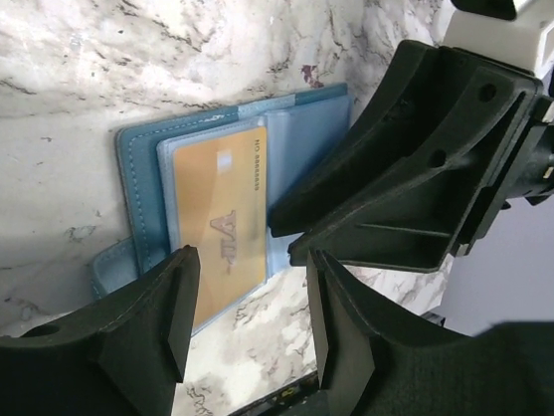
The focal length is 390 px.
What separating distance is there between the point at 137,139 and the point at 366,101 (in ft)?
0.613

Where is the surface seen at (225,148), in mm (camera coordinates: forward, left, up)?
(166, 22, 25)

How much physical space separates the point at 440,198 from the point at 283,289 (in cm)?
11.2

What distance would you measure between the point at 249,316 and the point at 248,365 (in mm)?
37

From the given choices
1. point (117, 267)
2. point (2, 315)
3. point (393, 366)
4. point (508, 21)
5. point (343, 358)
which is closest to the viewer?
point (393, 366)

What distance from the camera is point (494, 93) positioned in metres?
0.162

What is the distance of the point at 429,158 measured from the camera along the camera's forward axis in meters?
0.174

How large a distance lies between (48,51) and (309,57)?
13.6 cm

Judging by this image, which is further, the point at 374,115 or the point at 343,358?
the point at 374,115

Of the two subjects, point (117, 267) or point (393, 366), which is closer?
point (393, 366)

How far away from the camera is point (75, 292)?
5.41 inches

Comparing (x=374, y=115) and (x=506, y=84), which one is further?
(x=374, y=115)

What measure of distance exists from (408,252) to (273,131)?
0.313ft

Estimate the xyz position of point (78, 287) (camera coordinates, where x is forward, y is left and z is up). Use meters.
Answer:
(0.138, 0.071, -0.028)

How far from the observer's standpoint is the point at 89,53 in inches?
4.72

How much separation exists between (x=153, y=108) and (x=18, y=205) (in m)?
0.056

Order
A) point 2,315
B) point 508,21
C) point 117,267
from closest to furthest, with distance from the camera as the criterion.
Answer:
point 2,315 → point 117,267 → point 508,21

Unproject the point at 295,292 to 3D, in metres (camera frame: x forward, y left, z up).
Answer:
(0.268, -0.013, -0.058)

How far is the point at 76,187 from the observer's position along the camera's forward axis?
0.420 feet

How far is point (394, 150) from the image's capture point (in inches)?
8.46

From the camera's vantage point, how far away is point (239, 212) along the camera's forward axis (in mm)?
184

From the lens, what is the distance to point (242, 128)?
0.562 ft

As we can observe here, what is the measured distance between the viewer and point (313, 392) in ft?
1.135
